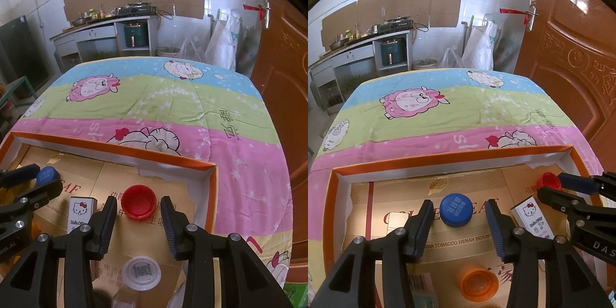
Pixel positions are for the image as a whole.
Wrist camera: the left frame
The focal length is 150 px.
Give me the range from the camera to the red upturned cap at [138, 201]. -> 11.8 centimetres
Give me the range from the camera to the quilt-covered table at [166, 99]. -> 21.9 centimetres
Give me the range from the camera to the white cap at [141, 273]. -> 8.9 centimetres
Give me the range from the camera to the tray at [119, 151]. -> 13.3 centimetres
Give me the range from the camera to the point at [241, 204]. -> 12.8 centimetres
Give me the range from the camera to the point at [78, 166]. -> 14.9 centimetres
